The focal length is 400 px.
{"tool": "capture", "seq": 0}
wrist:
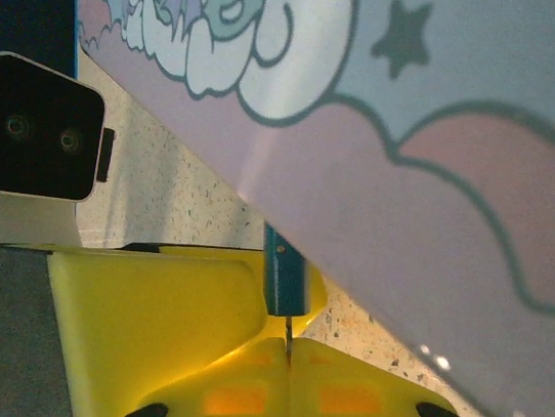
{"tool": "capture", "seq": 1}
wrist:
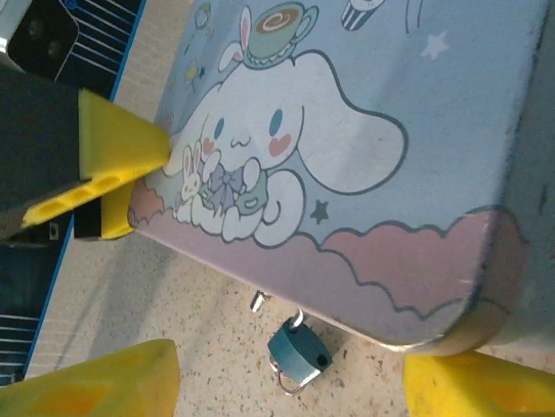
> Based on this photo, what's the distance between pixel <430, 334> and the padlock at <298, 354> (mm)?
Roughly 107 mm.
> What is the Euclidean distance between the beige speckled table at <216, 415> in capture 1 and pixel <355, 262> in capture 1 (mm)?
Roughly 182 mm.
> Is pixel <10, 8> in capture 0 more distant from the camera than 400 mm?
Yep.
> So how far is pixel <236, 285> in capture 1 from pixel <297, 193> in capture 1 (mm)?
Roughly 151 mm.
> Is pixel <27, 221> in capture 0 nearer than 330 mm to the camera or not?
Yep.
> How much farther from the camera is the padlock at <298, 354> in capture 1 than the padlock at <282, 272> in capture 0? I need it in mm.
75 mm.
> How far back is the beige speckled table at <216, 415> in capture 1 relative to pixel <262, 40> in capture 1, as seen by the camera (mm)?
Roughly 87 mm.
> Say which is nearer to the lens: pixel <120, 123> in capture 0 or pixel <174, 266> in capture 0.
Pixel <174, 266> in capture 0.
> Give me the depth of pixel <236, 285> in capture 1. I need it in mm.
Roughly 239 mm.
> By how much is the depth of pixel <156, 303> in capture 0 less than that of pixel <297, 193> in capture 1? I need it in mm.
23 mm.
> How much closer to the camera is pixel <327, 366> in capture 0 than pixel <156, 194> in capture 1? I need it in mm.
97 mm.
